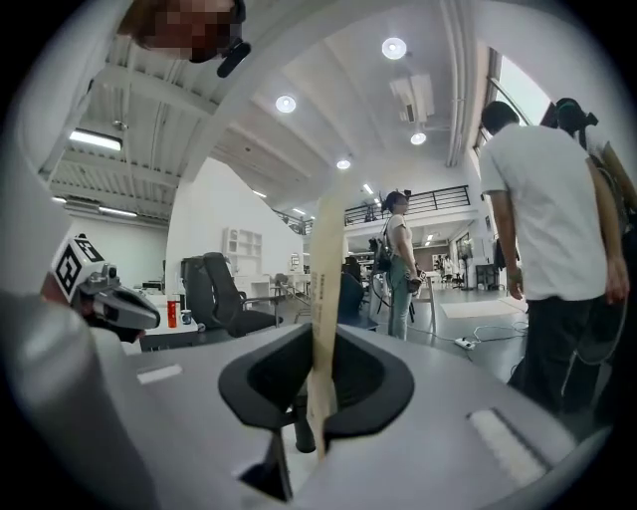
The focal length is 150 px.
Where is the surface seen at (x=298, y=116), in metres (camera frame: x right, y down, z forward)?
(-0.851, -4.609, 4.066)

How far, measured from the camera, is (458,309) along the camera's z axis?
211.2cm

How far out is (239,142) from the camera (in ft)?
14.988

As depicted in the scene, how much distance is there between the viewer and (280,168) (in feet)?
21.000

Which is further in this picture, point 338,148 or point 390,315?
point 338,148

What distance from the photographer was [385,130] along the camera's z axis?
4340 millimetres

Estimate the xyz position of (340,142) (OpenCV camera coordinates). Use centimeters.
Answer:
(72.6, -438.6, 530.4)

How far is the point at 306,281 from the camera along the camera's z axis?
201.17 inches

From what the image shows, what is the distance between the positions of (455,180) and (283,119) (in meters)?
6.518

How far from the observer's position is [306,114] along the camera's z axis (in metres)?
4.011

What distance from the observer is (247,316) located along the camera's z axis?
1.097 metres

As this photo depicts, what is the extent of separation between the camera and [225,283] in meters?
0.959

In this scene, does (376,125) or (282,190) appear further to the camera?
(282,190)

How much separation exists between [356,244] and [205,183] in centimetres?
640.7

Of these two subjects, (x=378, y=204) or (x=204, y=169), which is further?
(x=378, y=204)

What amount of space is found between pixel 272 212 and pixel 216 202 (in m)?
1.813

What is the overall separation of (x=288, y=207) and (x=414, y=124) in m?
7.027
